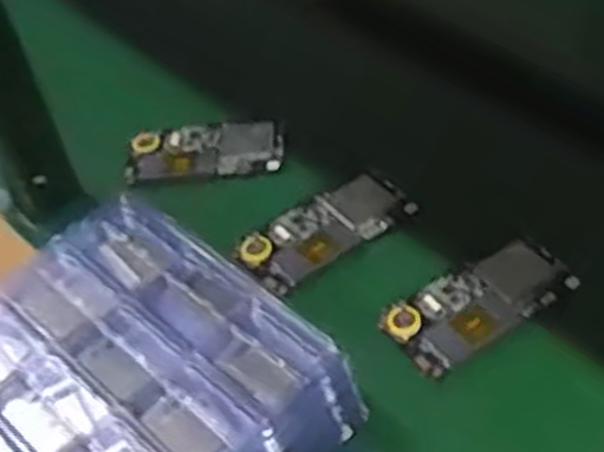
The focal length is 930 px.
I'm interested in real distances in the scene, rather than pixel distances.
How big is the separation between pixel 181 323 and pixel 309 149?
61.3 centimetres

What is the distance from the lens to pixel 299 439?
494 mm

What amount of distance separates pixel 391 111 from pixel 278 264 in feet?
1.891

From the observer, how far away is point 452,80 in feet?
3.863

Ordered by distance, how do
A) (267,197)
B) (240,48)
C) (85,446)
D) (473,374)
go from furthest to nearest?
(240,48) > (267,197) > (473,374) > (85,446)

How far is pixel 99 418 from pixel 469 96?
2.630 ft

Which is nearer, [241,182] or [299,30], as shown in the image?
[241,182]

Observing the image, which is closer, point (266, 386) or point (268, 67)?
point (266, 386)

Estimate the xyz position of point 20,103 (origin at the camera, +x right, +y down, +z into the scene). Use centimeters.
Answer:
(-18.9, -8.3, 66.3)

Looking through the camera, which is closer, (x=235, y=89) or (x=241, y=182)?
(x=241, y=182)

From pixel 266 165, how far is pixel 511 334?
25.2cm

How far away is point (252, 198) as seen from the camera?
2.376 ft

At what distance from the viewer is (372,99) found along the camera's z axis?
3.746ft

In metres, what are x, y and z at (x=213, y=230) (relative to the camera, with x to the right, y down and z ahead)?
(-0.066, 0.004, 0.720)

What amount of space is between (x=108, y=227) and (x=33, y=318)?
0.236 feet

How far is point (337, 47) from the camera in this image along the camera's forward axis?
1044 mm

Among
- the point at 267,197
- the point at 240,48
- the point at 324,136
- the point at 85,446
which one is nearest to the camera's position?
the point at 85,446

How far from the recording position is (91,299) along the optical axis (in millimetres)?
559

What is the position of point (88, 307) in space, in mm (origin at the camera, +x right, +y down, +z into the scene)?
(-122, 47, 557)

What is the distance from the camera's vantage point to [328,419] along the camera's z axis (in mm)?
503

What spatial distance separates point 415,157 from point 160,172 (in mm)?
571

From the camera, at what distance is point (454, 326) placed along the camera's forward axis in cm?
57.6

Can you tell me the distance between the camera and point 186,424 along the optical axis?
0.489 meters
